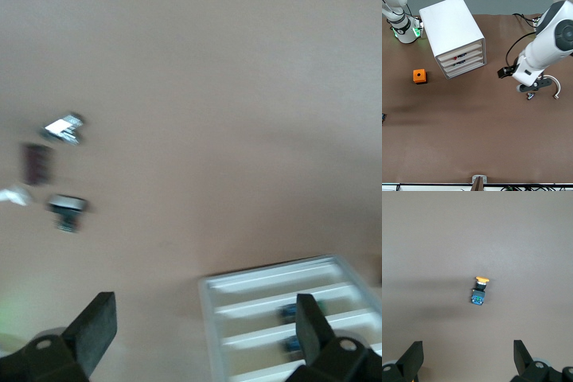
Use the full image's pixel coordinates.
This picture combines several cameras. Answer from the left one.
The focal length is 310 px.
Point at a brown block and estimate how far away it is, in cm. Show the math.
Pixel: (36, 164)
Opposite edges: (36, 144), (36, 185)
Size in the image = 185 - 144 = 41 px
Real size ≈ 6.4 cm
Depth = focal length · real size / size in the image = 310 · 6.4 / 41 = 48.4 cm
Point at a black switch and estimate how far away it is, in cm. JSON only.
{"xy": [67, 213], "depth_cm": 50.0}
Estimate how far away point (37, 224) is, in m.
0.534
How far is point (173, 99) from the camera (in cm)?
48.1
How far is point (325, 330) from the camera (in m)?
0.117
